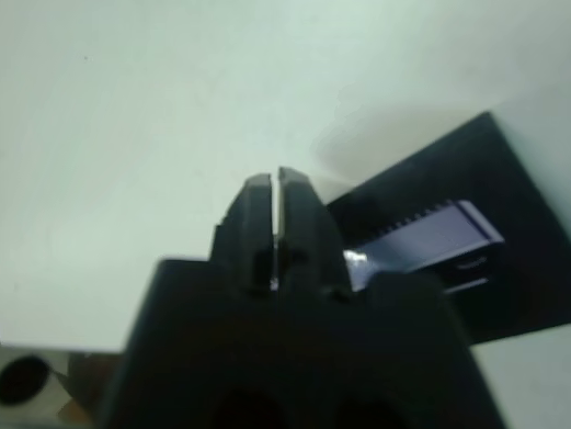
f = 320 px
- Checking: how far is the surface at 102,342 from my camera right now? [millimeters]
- 270 mm.
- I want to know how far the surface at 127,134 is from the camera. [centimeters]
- 17.9 cm.
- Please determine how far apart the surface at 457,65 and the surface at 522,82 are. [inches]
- 0.7 in.
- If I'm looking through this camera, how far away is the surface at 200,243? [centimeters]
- 17.1 cm.
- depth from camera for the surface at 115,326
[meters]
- 0.249 m.
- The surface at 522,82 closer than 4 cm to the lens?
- No.
